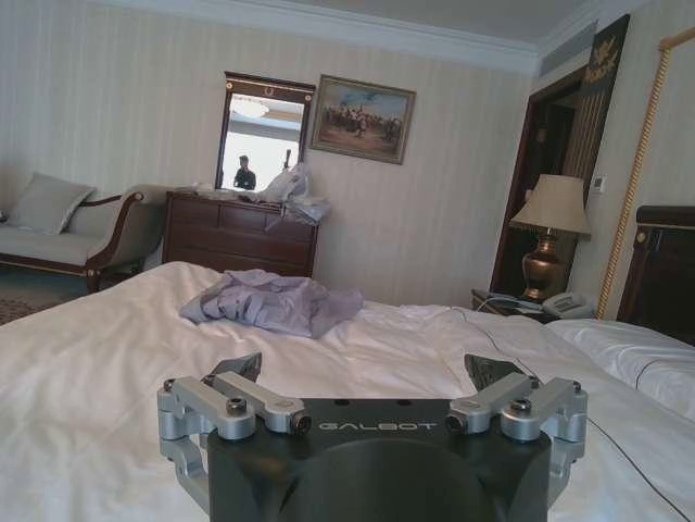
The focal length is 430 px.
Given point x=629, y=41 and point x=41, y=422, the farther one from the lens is point x=629, y=41.
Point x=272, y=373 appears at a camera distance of 0.90 m.
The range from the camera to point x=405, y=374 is 0.99 m.
